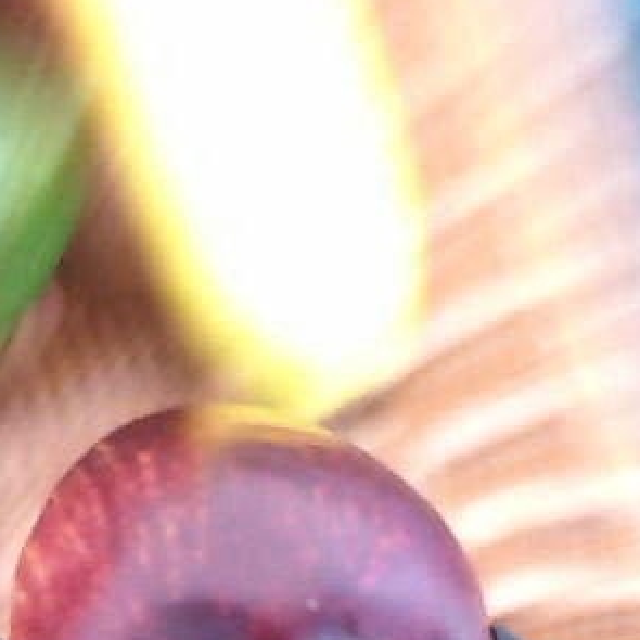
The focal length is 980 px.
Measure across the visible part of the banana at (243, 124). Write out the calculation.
Actual size ≈ 5.8 cm
Edges: (115, 182), (386, 61)
Size in pixels = √((386 - 115)² + (182 - 61)²) = 297 px
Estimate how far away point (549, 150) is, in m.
0.19
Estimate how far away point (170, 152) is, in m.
0.17
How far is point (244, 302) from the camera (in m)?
0.17
